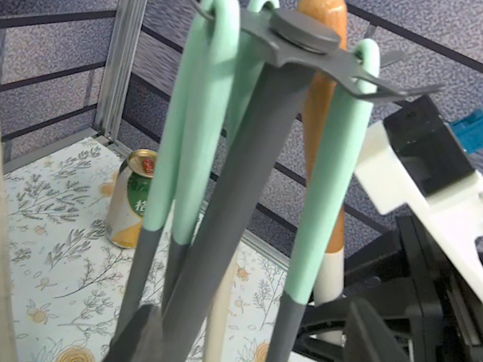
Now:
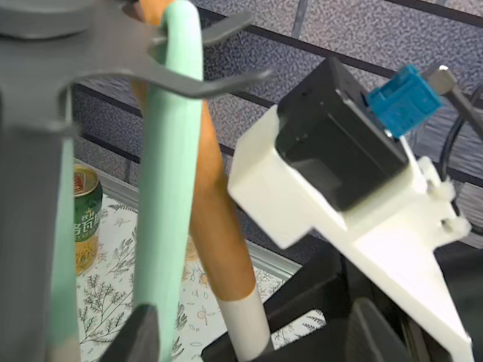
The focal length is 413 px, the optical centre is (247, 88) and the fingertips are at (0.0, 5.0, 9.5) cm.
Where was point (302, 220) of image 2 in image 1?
[399, 197]
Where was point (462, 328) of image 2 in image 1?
out of view
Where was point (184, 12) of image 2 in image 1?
[371, 48]
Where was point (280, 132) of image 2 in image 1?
[391, 137]
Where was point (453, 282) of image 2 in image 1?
out of view
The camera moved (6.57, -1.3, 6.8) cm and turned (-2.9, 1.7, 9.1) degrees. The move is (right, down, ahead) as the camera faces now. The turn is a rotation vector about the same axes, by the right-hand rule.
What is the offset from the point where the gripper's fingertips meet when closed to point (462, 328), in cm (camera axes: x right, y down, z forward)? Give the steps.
Match in image 1: out of view, so can't triangulate
Depth by eye ≈ 13.1 cm
Right of the camera ≈ 6.8 cm
Down from the camera ≈ 7.1 cm
Offset = (right, down, depth) - fingertips = (6.8, 7.1, 13.1) - (0.0, 5.0, 9.5) = (6.8, 2.1, 3.6) cm
Between the fingers? no
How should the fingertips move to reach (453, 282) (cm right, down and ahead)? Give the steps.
Match in image 1: out of view, so can't triangulate
Depth by eye ≈ 14.8 cm
Right of the camera ≈ 7.4 cm
Down from the camera ≈ 6.5 cm
Offset = (right, down, depth) - fingertips = (7.4, 6.5, 14.8) - (0.0, 5.0, 9.5) = (7.4, 1.5, 5.3) cm
Between the fingers? no
